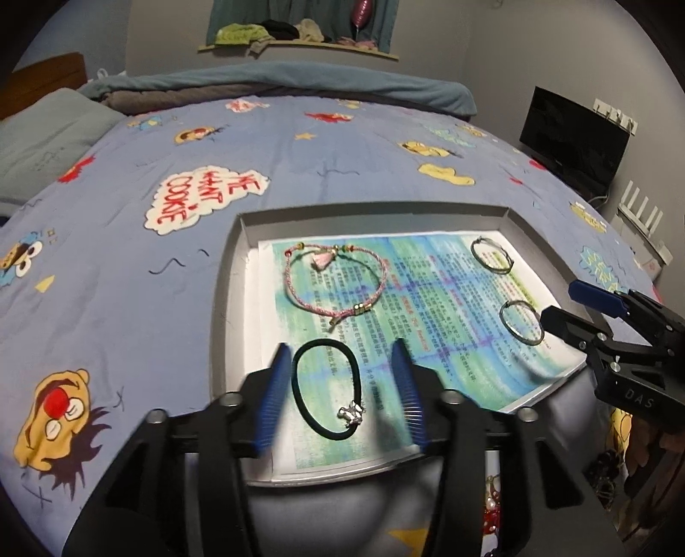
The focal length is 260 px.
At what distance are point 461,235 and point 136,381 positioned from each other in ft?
1.033

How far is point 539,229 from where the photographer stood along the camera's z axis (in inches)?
12.25

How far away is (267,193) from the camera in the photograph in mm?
281

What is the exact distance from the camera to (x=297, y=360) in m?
0.151

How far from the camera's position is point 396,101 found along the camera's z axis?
90.7cm

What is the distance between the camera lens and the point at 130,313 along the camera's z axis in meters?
0.152

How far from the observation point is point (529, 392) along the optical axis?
0.140m

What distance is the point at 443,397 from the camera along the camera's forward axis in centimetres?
7.5

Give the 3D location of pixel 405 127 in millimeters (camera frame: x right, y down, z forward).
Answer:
(170, -421, 612)

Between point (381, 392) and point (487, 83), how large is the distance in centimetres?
246.4

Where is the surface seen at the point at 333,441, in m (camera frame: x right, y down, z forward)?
(-0.005, 0.081, 0.119)

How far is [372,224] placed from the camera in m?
0.236

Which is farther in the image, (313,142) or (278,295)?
(313,142)

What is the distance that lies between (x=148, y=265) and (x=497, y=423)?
25.6 centimetres

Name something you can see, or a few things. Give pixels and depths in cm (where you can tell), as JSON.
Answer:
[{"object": "black hair tie", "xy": [328, 392]}, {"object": "tray", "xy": [231, 300], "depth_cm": 15.8}]

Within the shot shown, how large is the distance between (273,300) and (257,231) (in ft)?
0.221

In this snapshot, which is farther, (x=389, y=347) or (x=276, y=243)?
(x=276, y=243)

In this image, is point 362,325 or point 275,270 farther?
point 275,270
